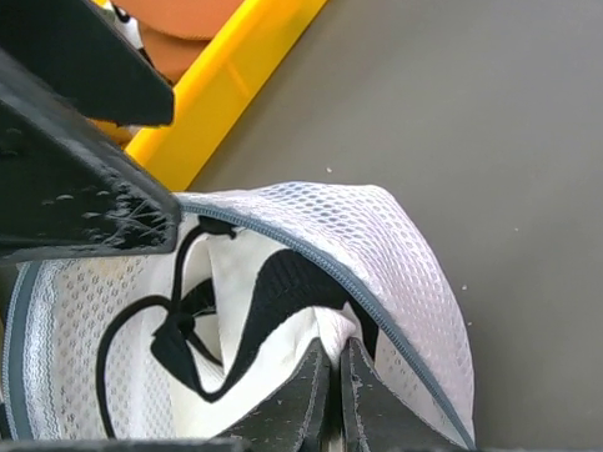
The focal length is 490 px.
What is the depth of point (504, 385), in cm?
23.5
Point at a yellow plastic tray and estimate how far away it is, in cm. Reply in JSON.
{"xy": [241, 58], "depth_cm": 35.4}
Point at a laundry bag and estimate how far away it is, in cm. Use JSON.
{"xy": [152, 347], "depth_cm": 17.4}
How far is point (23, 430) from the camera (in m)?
0.15
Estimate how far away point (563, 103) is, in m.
0.30
